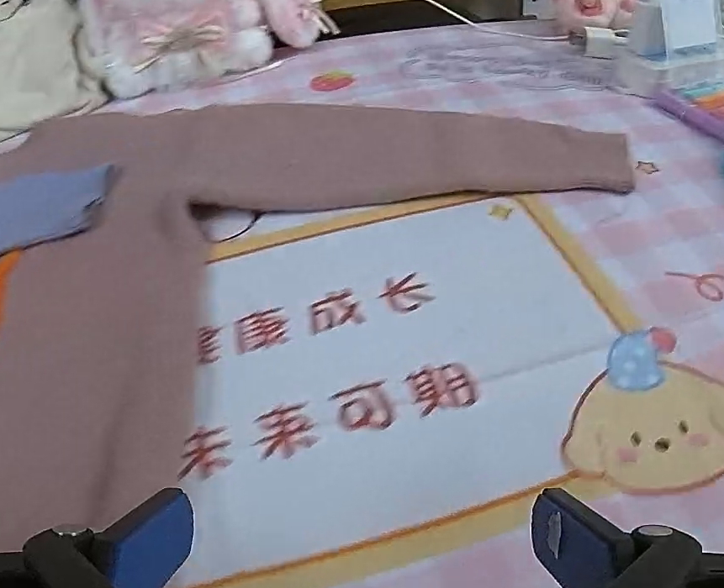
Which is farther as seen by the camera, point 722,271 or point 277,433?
point 722,271

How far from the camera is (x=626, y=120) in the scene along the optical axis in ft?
1.48

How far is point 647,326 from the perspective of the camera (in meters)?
0.29

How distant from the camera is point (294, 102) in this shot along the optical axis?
0.50 metres

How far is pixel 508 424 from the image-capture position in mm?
257

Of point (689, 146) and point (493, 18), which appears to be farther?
point (493, 18)

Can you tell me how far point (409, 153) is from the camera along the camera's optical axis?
41.1cm

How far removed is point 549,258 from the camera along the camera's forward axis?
33.3 centimetres

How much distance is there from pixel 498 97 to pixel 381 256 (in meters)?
0.22

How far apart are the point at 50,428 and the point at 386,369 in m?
0.16

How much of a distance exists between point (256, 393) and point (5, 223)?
9.75 inches

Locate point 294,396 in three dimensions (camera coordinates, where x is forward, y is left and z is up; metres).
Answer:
(0.276, 0.030, -0.046)

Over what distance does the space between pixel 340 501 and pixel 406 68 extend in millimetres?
412

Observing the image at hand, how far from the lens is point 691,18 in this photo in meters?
0.45

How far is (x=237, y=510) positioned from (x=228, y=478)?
0.052 feet

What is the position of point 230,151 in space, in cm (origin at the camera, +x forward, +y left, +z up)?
(42.7, 9.1, 10.1)

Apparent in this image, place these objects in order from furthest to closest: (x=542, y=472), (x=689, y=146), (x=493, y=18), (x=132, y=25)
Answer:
(x=493, y=18)
(x=132, y=25)
(x=689, y=146)
(x=542, y=472)

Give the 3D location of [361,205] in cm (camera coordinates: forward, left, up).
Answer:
(37.9, 0.0, 5.4)

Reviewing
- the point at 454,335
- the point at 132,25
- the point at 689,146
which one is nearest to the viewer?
the point at 454,335

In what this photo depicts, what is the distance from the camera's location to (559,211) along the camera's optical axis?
364 mm

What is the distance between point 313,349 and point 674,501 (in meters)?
0.18

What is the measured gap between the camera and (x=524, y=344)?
0.29m

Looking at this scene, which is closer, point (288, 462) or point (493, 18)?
point (288, 462)
